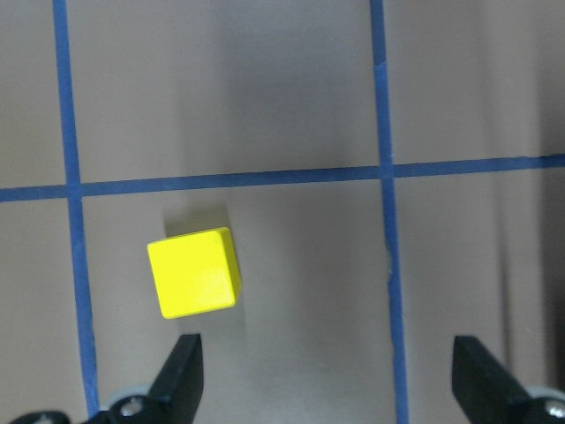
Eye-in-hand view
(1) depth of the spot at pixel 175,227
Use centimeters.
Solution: around 30.8 cm
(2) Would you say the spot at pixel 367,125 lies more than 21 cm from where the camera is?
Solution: yes
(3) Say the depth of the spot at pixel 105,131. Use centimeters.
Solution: around 30.5 cm
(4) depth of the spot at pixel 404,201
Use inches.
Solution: around 12.3 in
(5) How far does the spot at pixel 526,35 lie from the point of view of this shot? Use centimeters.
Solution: around 30.9 cm
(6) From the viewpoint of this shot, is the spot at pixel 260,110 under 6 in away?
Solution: no
